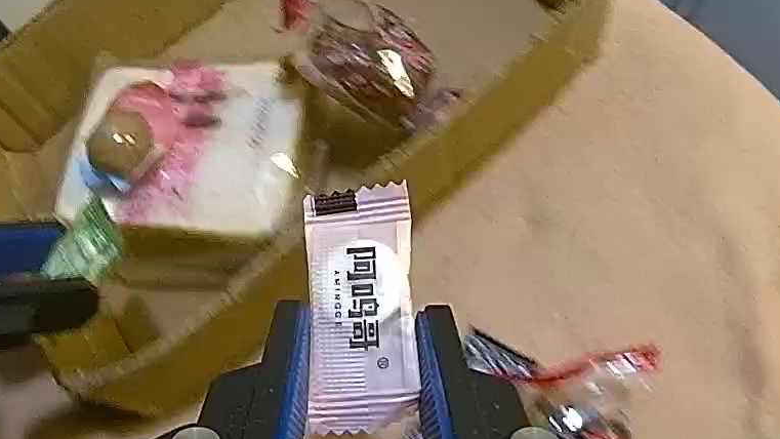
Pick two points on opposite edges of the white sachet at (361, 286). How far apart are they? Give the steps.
True span ≈ 4.7 cm
Edges: (359, 189), (365, 433)
Apparent span = √((365 − 359)² + (433 − 189)²) = 244 px
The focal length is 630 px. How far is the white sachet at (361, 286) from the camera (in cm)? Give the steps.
Depth = focal length × true span ÷ apparent span = 630 × 4.7 ÷ 244 = 12.1 cm
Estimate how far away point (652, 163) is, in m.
0.232
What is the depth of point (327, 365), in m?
0.115
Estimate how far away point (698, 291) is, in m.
0.206
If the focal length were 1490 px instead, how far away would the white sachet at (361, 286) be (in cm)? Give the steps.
Depth = focal length × true span ÷ apparent span = 1490 × 4.7 ÷ 244 = 28.7 cm
